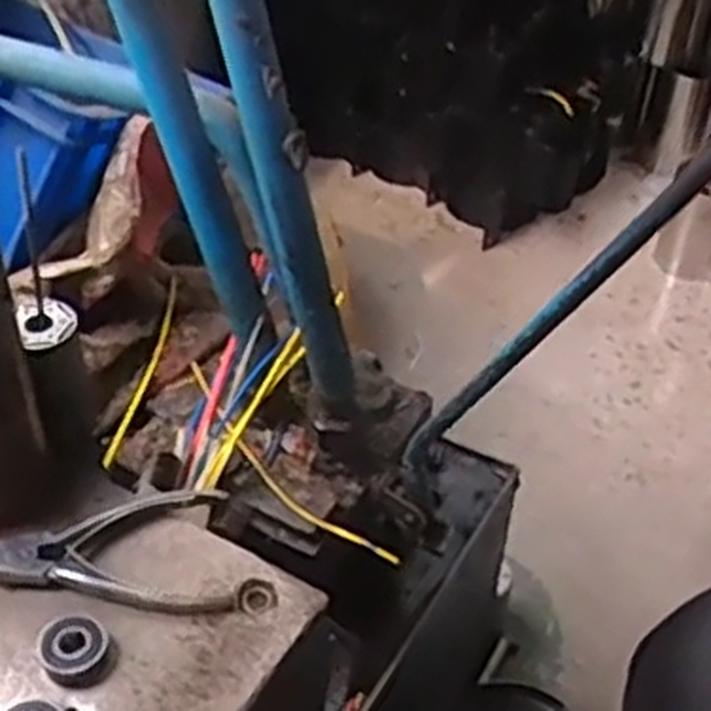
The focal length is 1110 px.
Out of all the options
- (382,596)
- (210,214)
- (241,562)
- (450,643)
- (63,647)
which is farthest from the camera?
(450,643)

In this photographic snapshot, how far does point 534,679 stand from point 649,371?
45.8 cm

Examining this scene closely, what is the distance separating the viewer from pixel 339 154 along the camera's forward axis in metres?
1.599

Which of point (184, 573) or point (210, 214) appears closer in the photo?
point (184, 573)

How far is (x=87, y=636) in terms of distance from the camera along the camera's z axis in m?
0.502

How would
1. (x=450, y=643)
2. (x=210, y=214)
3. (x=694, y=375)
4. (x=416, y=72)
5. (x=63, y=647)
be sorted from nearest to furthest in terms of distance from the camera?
(x=63, y=647) → (x=210, y=214) → (x=450, y=643) → (x=694, y=375) → (x=416, y=72)

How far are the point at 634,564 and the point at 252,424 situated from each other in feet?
1.805

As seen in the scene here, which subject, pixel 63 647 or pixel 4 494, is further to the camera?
pixel 4 494

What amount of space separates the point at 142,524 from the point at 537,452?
712 mm

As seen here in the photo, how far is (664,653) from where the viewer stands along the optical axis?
50.8cm

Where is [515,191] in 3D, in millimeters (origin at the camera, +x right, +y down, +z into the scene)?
(210, -214, 1455)

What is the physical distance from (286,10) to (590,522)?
804 mm

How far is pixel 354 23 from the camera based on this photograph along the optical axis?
1466 mm

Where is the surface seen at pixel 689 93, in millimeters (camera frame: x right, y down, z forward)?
(465, -364, 1548)

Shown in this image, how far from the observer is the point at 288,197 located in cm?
58.8

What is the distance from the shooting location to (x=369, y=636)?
72.6 cm

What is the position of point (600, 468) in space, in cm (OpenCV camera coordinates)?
(26.8, 12.3, 120.2)

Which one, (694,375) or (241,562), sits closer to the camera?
(241,562)

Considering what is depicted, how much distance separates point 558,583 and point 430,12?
2.411ft

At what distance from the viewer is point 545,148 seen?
1.368 m

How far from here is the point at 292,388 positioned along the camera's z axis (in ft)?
2.486

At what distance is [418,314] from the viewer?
1364 mm

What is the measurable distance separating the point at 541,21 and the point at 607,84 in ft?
0.528
